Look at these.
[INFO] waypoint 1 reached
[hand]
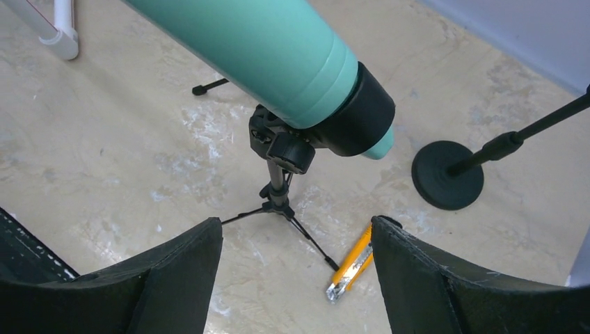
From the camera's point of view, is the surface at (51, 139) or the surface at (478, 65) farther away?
The surface at (478, 65) is the farther one.
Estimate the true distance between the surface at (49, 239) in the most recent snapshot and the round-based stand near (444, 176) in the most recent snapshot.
Approximately 57.4cm.
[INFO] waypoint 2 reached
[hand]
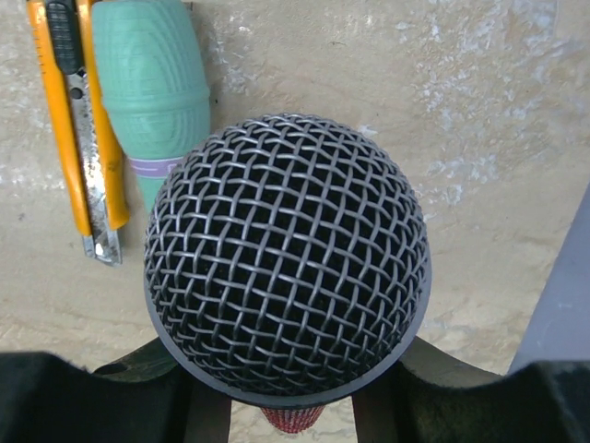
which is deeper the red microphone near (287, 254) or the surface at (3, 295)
Farther: the surface at (3, 295)
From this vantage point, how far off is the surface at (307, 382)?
Somewhere near 7.4cm.
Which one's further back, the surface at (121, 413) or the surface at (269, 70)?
The surface at (269, 70), by depth.
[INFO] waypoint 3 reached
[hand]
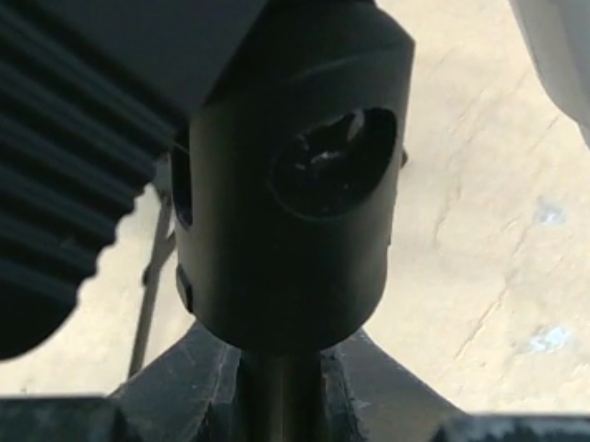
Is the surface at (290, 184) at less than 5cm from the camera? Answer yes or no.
no
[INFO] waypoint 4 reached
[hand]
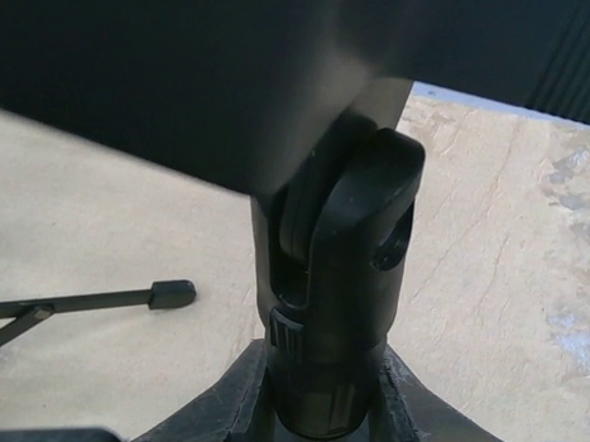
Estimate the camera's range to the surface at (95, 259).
Approximately 29.2cm.
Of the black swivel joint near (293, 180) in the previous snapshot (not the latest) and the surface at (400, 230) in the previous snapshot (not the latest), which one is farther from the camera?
That would be the surface at (400, 230) in the previous snapshot (not the latest).
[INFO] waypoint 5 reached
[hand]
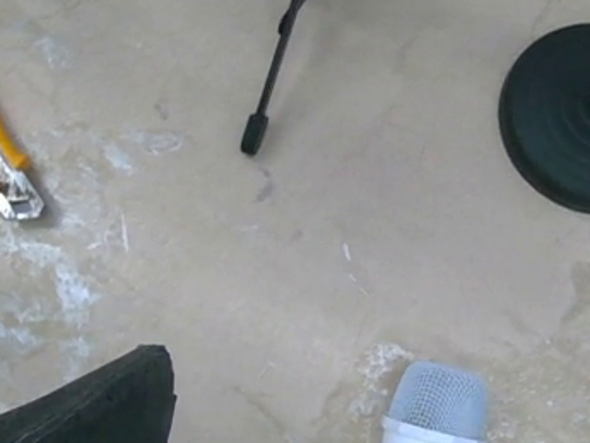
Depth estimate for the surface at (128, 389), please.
Looks like 12.6cm.
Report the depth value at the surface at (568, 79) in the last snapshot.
39.1cm from the camera.
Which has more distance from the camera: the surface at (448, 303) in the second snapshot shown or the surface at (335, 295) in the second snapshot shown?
The surface at (448, 303) in the second snapshot shown is the farther one.
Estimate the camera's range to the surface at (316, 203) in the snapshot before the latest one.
Somewhere near 7.7cm.
